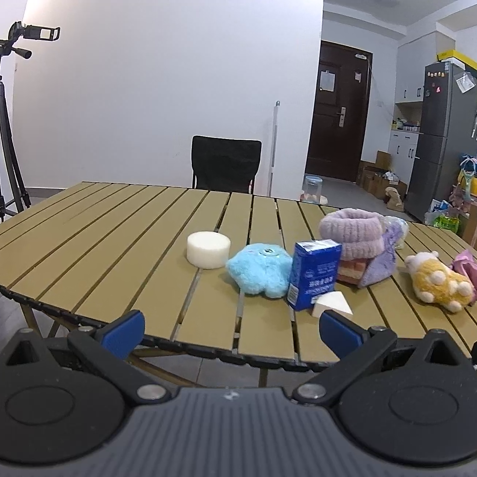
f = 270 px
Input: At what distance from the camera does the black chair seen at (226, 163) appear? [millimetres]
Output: Approximately 1371 millimetres.
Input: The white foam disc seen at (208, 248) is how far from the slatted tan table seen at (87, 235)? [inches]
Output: Around 9.0 inches.
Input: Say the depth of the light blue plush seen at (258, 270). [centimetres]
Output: That's 31.6 centimetres.
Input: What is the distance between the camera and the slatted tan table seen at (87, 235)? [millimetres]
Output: 424 millimetres.
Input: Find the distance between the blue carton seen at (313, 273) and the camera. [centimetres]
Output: It's roughly 28.3 centimetres from the lens.
